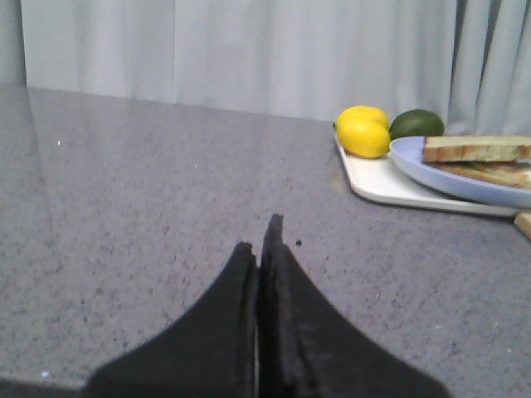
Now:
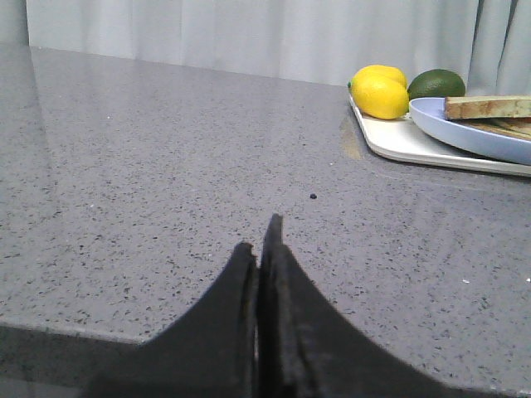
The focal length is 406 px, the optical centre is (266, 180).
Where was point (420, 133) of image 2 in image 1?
[400, 173]
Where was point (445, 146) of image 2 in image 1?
[423, 187]
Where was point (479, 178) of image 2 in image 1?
[455, 219]
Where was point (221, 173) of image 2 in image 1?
[213, 220]
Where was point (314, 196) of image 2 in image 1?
[300, 243]
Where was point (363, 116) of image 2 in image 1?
[348, 156]
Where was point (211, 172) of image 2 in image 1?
[203, 219]
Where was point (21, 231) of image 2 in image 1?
[26, 287]
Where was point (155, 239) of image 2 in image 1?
[151, 292]
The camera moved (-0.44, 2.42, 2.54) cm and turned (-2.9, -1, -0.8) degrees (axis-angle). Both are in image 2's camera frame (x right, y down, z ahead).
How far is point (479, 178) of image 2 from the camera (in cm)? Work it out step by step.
Match in image 1: (455, 219)
Lens distortion: small
Corrected for the turn = (455, 219) rotated by (2.9, 1, 0.8) degrees = (463, 201)
Shift in y = 201 - 178 = 23 px
Pixels from centre = 201 - 180 = 21 px
Depth = (focal length · move down - pixels from centre · move ahead) / shift = (406 · 2.42 - 21 · 2.54) / 23 = (982.52 - 53.34) / 23 = 929.18 / 23 = 40.4 cm
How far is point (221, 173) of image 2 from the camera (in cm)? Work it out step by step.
Match in image 1: (213, 220)
Lens distortion: small
Corrected for the turn = (213, 220) rotated by (2.9, 1, 0.8) degrees = (220, 199)
Shift in y = 199 - 173 = 26 px
Pixels from centre = 199 - 180 = 19 px
Depth = (focal length · move down - pixels from centre · move ahead) / shift = (406 · 2.42 - 19 · 2.54) / 26 = (982.52 - 48.26) / 26 = 934.26 / 26 = 35.9 cm
